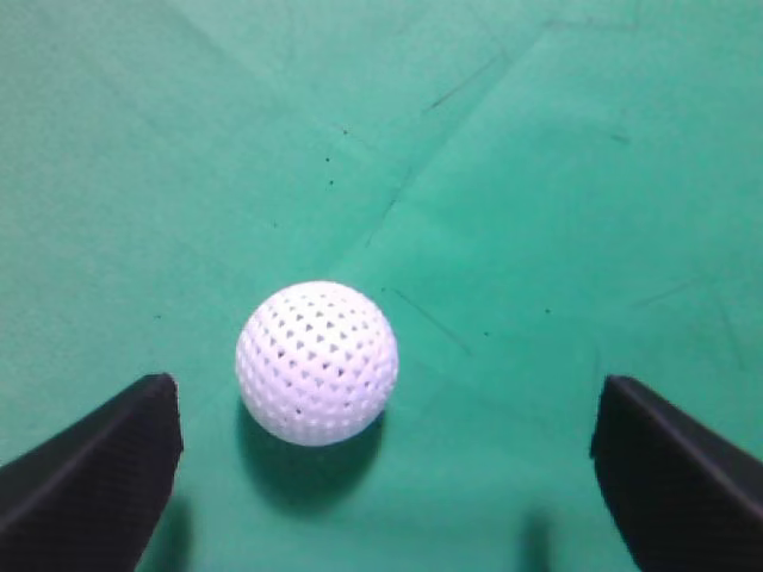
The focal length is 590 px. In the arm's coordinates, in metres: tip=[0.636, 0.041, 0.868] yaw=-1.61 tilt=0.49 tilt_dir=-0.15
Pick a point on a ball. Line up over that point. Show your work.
Ball: at (316, 361)
Going straight down, the gripper lands at: (388, 412)
Offset right in the picture: about -0.015 m
Offset up in the picture: about 0.011 m
Picture right, in the arm's axes = (cos(yaw), sin(yaw)) = (cos(-1.61), sin(-1.61)) = (-0.039, -0.999)
Picture up, in the arm's axes = (-sin(yaw), cos(yaw)) = (0.999, -0.039)
Move = offset right * picture right + offset up * picture up = -0.015 * (-0.039, -0.999) + 0.011 * (0.999, -0.039) = (0.012, 0.015) m
Goal = tip + move = (0.636, 0.041) + (0.012, 0.015) = (0.648, 0.056) m
Distance to move = sqrt(0.012^2 + 0.015^2) = 0.019 m
Lined up before the move (within 0.02 m)? 0.019 < 0.02, so yes
